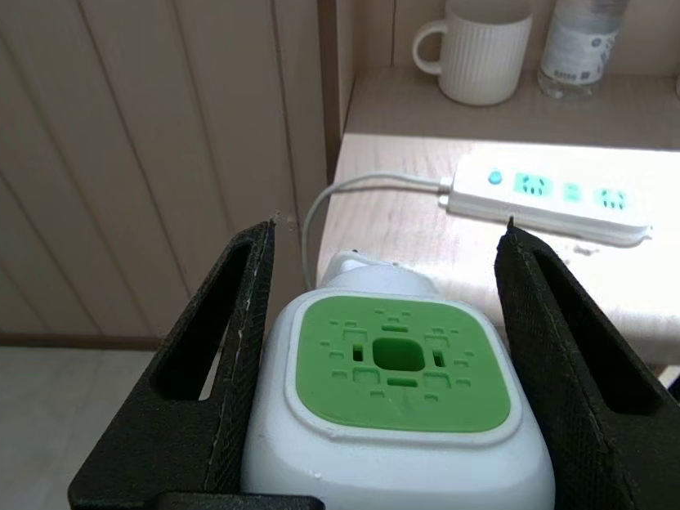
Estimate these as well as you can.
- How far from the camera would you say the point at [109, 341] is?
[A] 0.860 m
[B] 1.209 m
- B
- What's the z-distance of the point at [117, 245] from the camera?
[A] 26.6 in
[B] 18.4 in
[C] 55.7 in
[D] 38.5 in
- D
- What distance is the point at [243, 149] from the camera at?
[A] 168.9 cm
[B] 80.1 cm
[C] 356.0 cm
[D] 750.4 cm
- B
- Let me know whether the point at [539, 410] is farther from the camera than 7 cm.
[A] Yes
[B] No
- A
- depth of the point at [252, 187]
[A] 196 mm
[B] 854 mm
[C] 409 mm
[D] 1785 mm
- B
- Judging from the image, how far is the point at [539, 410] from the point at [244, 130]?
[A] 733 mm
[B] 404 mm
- A
